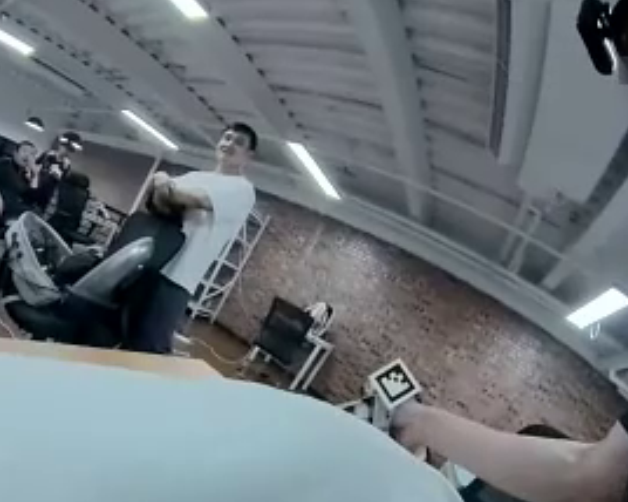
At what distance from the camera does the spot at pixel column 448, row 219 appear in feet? 16 ft
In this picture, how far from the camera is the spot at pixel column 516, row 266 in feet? 14 ft
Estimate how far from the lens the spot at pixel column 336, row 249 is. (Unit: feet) 19 ft
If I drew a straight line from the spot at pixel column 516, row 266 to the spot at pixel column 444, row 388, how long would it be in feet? 6 ft
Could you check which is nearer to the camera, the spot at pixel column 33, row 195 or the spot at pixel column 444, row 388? the spot at pixel column 33, row 195
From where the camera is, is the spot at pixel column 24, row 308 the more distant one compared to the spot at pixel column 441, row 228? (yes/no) no
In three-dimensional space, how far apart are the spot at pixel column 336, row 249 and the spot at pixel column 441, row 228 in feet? 5 ft
